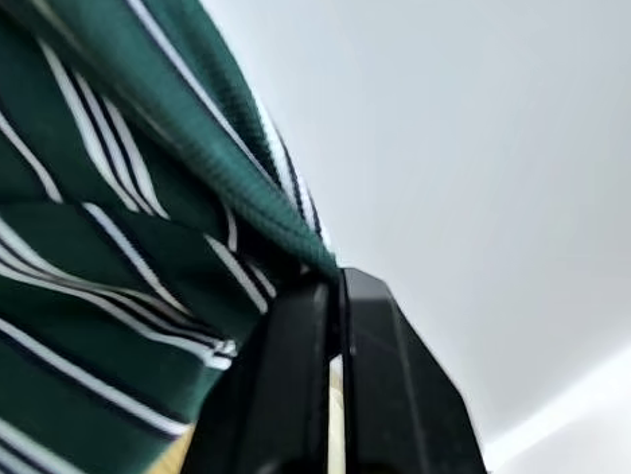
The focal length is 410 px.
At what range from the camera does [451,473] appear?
5.3 centimetres

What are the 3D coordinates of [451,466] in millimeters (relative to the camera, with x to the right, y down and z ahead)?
(18, 30, 54)

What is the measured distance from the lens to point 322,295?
0.260 feet

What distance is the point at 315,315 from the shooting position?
73 mm

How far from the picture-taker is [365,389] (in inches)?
2.36

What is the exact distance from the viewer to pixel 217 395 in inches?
2.47

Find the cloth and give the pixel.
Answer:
(22, 201)

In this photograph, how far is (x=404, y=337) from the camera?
0.226 feet

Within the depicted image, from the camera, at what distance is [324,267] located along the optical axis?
78 millimetres

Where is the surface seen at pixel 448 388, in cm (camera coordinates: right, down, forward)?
(2.0, 2.3, 6.3)

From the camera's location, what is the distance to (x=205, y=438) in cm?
5.8
